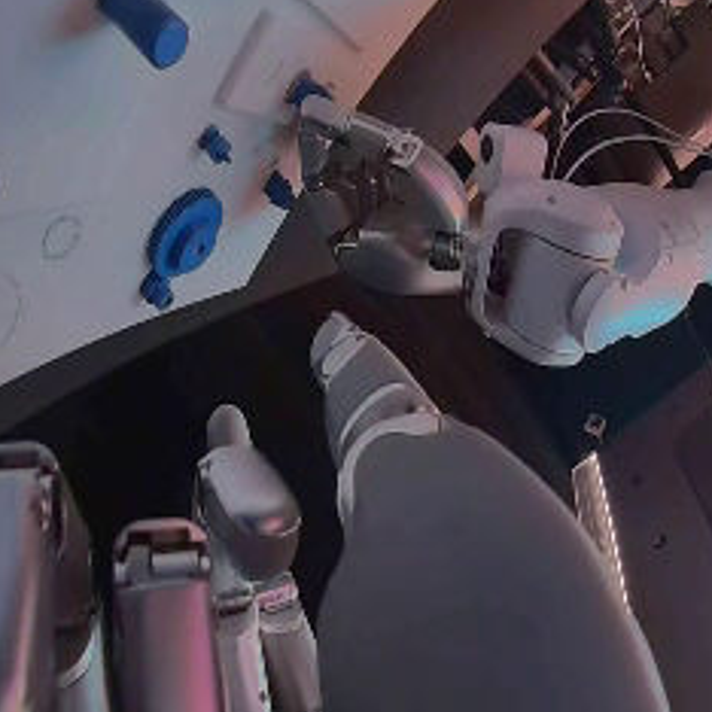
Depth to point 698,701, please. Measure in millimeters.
909
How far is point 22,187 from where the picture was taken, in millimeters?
144
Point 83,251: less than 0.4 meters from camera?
Yes
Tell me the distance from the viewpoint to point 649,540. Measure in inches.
64.3
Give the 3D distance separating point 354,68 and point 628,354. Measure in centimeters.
287.7
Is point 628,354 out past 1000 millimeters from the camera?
Yes
